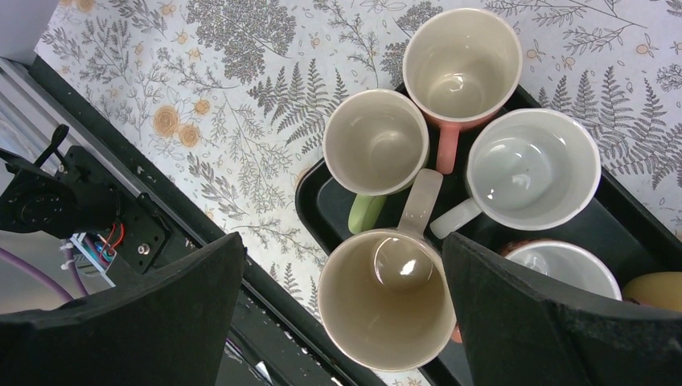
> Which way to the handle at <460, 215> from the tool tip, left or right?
Aligning the TCP with the handle at <460, 215> requires a shift to the right.
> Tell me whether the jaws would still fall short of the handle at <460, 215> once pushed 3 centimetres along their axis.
Yes
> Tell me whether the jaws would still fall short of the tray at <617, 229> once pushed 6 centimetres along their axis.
Yes
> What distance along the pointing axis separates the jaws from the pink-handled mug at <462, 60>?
Measured along the approach axis, the fingertips are short of the pink-handled mug at <462, 60> by 21.2 centimetres.
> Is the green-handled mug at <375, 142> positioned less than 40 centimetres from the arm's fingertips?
Yes
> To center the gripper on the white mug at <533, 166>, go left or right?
The white mug at <533, 166> is positioned to the gripper's right.
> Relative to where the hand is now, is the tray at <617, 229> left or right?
The lateral correction needed for the tray at <617, 229> is to the right.
